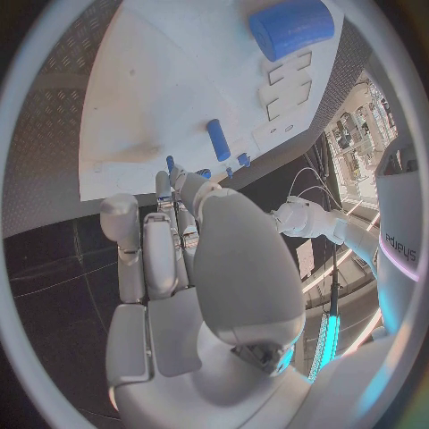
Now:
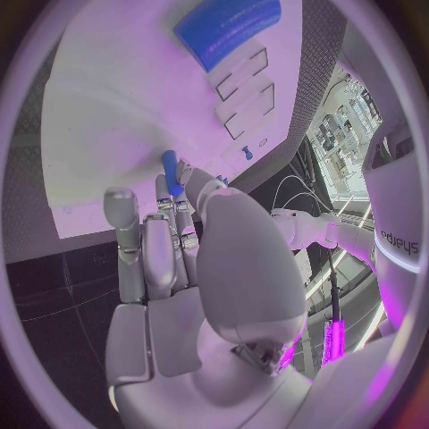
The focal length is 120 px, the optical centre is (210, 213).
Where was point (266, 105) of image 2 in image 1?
[301, 97]
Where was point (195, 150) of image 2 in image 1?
[232, 124]
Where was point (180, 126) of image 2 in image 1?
[227, 98]
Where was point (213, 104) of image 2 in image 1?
[258, 85]
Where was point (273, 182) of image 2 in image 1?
[288, 169]
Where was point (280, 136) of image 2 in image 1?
[303, 125]
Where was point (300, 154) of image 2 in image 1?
[317, 146]
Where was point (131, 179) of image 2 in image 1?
[170, 141]
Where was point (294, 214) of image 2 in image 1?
[307, 203]
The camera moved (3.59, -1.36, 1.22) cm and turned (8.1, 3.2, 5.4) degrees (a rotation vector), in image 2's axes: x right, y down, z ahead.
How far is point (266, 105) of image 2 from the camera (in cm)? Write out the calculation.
Match in image 1: (301, 97)
Lens distortion: too large to triangulate
Estimated depth ≈ 11.5 cm
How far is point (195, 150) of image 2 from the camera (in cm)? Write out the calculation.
Match in image 1: (232, 124)
Lens distortion: too large to triangulate
Estimated depth ≈ 16.1 cm
